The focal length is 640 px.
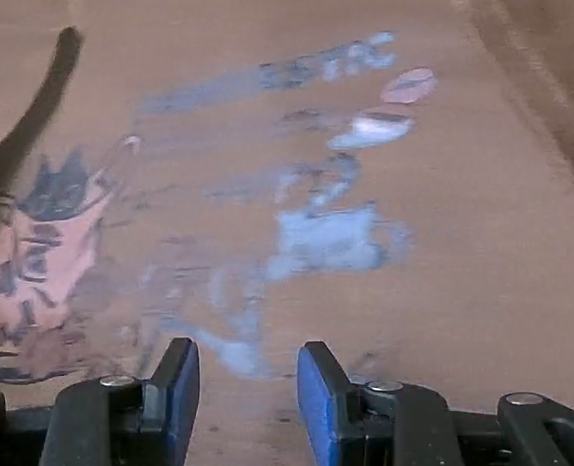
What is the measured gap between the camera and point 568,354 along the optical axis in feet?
0.49

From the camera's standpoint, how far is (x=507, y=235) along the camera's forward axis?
0.17 meters

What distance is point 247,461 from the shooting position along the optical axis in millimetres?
181

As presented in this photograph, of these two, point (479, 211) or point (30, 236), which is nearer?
point (479, 211)

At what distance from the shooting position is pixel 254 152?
0.757 feet

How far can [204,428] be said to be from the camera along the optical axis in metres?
0.19

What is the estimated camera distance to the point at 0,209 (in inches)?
11.54

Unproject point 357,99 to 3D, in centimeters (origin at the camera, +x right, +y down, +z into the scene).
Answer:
(2.5, -4.6, 21.8)

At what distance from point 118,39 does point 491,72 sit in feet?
0.63

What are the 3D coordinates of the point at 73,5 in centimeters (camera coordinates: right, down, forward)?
(-12.2, -13.0, 33.6)

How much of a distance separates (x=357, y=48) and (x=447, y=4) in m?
0.04

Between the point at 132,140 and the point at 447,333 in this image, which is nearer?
the point at 447,333

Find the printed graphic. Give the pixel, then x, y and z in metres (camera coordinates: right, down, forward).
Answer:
[266,172], at (-0.007, -0.021, 0.224)

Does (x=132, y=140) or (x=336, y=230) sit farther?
(x=132, y=140)

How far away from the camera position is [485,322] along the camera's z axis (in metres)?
0.17

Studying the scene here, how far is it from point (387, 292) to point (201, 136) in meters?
0.10

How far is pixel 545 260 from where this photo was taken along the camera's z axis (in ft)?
0.53

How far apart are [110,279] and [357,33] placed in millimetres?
133
